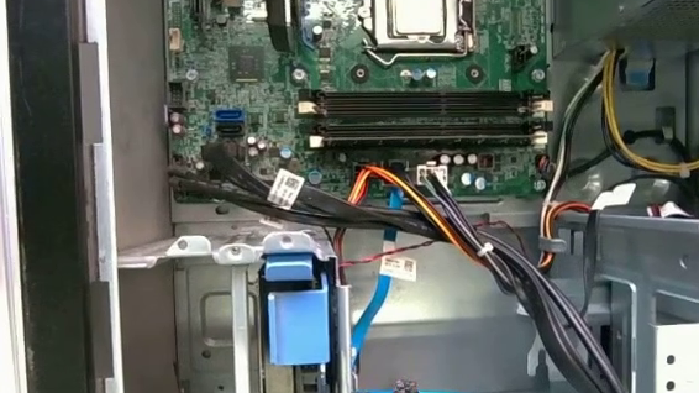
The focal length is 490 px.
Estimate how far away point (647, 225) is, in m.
0.224
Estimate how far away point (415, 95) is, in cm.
30.9
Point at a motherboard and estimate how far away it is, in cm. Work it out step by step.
Pixel: (335, 46)
Edges: (168, 59), (546, 59)
Span in pixels = 546 - 168 = 378 px
True span ≈ 24.3 cm
Distance = focal length · true span / span in pixels = 490 · 24.3 / 378 = 31.5 cm
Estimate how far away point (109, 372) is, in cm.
15.9
